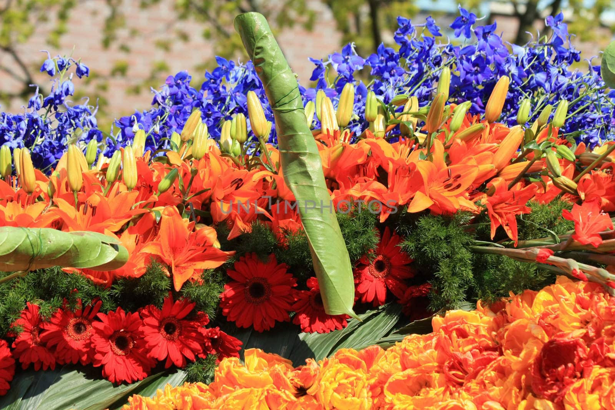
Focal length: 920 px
Can you estimate how wide the green leaf wrapped with wire seen at x=301, y=165 actually is? Reply in plain English. The real-world width of the green leaf wrapped with wire seen at x=301, y=165 is close to 0.05 m.
Could a parallel gripper set to 0.01 m close around the yellow lily bud seen at x=73, y=169? True or false? False.
To pick up the red gerbera daisy seen at x=258, y=293, how wide is it across? Reply in plain English. The estimated width of the red gerbera daisy seen at x=258, y=293 is 0.11 m.
How far away does the orange lily flower seen at x=185, y=247 sit from the point where this was shot? Reply in plain English. The range from the camera to the orange lily flower seen at x=185, y=247 is 1.28 m.
The yellow lily bud seen at x=73, y=169 is bigger or the green leaf wrapped with wire seen at x=301, y=165 is bigger? Reply in plain English. Of the yellow lily bud seen at x=73, y=169 and the green leaf wrapped with wire seen at x=301, y=165, the one you would call bigger is the green leaf wrapped with wire.
